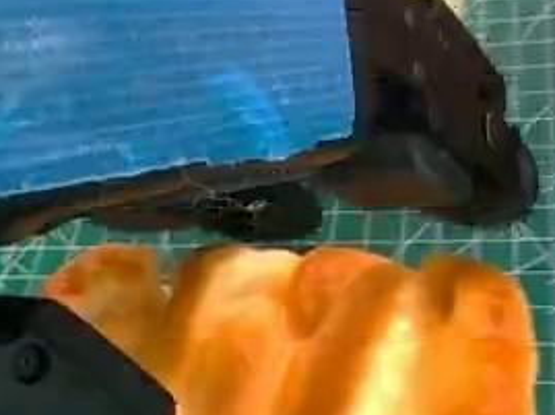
> Compute the depth of point (131, 325) in camera coordinates. Use inches.
6.5
> Is there a ridged bread loaf in this image? Yes or no?
Yes.
